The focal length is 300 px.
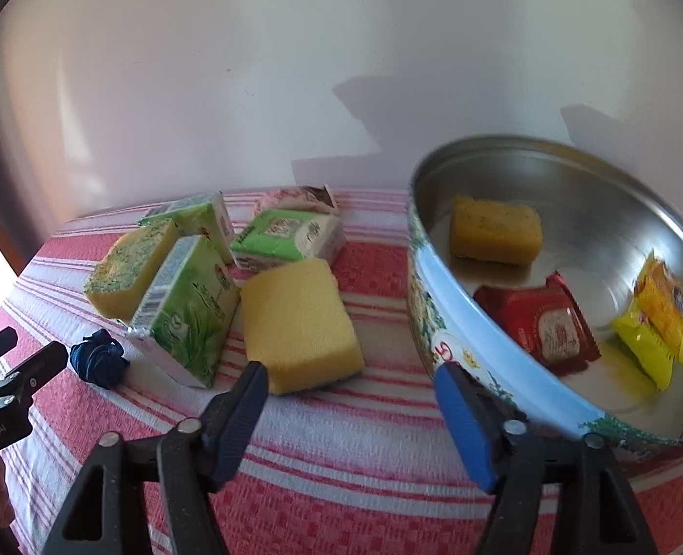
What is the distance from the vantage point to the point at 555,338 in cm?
11.4

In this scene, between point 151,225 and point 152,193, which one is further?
point 152,193

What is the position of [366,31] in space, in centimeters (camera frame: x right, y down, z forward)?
(1.9, -20.0, 18.0)

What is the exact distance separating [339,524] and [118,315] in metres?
0.17

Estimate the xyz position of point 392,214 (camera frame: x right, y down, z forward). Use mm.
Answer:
(44, -55, 252)

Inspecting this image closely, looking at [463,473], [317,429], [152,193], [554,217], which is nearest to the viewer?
[463,473]

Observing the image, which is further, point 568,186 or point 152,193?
point 152,193

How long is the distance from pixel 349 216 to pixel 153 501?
254 mm

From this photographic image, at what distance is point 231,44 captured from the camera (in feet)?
0.66

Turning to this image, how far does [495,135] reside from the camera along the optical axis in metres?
0.19

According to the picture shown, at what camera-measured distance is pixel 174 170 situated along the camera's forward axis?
317 mm

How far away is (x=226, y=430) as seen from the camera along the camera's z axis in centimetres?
7.2

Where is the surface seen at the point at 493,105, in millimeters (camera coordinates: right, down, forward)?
(128, -148, 199)

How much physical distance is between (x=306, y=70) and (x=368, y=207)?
0.459 ft

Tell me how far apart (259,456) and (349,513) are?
2.02 inches

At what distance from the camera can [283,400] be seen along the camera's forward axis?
0.470 ft

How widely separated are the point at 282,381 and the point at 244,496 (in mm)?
63

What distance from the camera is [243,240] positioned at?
19.8cm

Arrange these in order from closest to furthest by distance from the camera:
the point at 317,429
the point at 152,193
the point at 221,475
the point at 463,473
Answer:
the point at 221,475, the point at 463,473, the point at 317,429, the point at 152,193

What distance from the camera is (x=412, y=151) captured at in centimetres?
25.2

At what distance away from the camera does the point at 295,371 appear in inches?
5.19

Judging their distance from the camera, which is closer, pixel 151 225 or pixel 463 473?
pixel 463 473

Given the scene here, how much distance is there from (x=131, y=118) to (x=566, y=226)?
490mm
